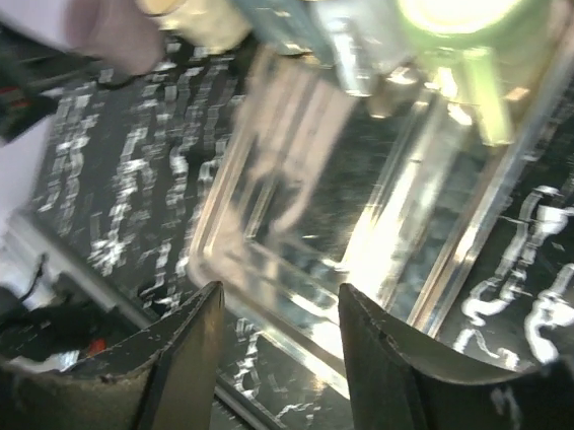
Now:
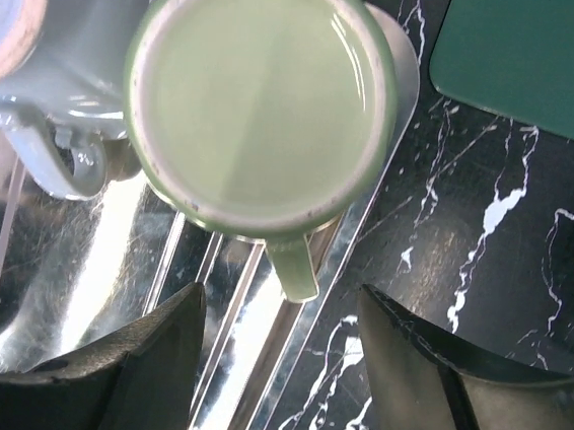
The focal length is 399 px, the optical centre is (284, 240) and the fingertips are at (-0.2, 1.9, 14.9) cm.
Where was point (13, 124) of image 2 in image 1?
[343, 28]
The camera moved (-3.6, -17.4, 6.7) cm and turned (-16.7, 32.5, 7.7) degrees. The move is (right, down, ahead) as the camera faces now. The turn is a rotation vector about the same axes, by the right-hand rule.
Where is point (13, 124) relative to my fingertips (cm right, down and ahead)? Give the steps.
Same point in image 1: (343, 28)
Lens distortion: small
With the camera's turn undone = (343, 28) rotated by (16.7, -32.5, -7.7) degrees = (35, -189)
Shift in y = -189 - 124 = -313 px
Pixels from centre = -189 - 240 = -429 px
Depth = (focal length * move down - pixels from centre * move ahead) / shift = (399 * (-17.4) - (-429) * 6.7) / (-313) = (-6942.6 - (-2874.3)) / (-313) = -4068.3 / (-313) = 13.0 cm
Right of the camera ~ -9.0 cm
Down from the camera ~ -3.9 cm
Offset = (right, down, depth) - fingertips = (-9.0, -3.9, 13.0) - (-0.2, 1.9, 14.9) = (-8.8, -5.8, -1.9) cm
Between the fingers? no
